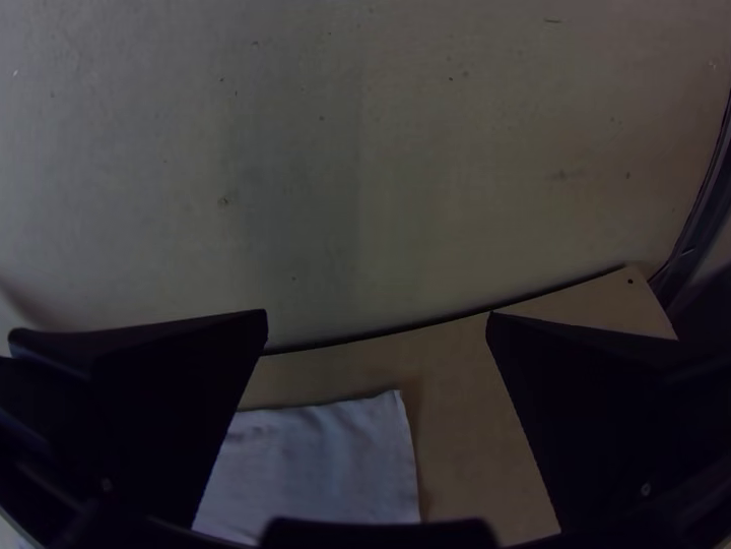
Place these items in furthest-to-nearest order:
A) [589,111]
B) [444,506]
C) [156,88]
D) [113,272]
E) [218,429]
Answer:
[113,272] > [444,506] > [589,111] > [156,88] > [218,429]

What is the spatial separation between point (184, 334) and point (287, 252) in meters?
0.214

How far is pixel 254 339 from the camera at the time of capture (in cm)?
10.1

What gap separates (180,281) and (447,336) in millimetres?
261

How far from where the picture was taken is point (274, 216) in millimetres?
250

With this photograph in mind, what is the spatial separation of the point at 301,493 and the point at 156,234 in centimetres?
25.4

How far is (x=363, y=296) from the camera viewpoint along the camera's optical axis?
1.069 ft

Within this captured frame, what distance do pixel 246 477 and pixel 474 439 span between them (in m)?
0.210

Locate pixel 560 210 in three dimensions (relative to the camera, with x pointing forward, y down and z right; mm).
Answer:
(267, -51, 170)

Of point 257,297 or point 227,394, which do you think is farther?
point 257,297

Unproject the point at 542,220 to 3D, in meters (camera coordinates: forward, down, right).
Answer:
(0.273, -0.044, 0.154)

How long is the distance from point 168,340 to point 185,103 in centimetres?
17.9

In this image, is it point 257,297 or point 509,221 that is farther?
point 257,297

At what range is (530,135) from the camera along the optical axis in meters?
0.211

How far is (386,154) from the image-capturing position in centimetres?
21.7

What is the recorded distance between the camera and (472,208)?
10.17 inches

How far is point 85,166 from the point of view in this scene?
196 millimetres

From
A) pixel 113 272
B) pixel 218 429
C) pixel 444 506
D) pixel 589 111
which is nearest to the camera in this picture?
pixel 218 429

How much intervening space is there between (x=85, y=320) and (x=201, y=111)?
35.8 cm

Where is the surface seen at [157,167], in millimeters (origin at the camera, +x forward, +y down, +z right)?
(207, -71, -148)

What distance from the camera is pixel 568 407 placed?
0.064 meters

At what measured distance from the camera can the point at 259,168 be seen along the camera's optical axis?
0.714 feet
